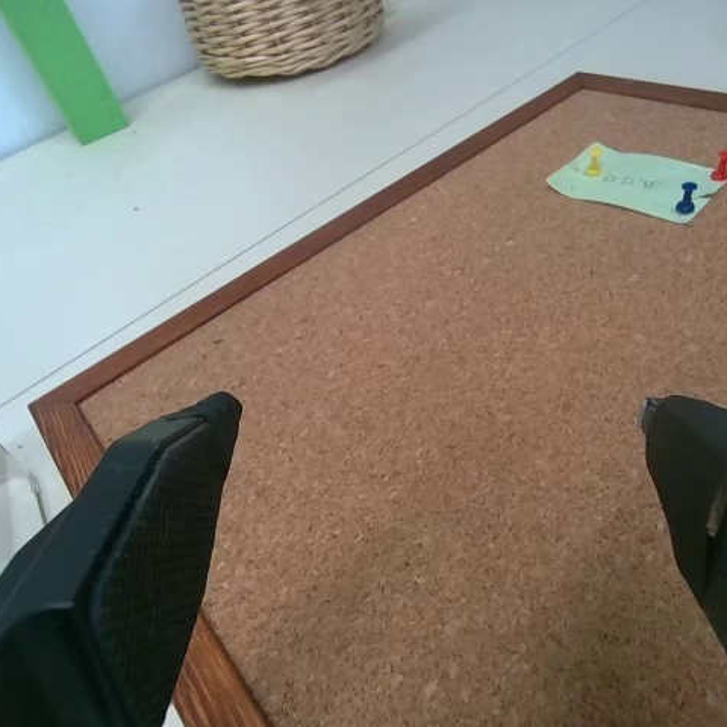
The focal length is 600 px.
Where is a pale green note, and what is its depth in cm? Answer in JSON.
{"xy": [644, 182], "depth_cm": 29.2}
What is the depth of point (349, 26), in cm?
54.4
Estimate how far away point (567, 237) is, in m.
0.275
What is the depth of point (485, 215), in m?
0.303
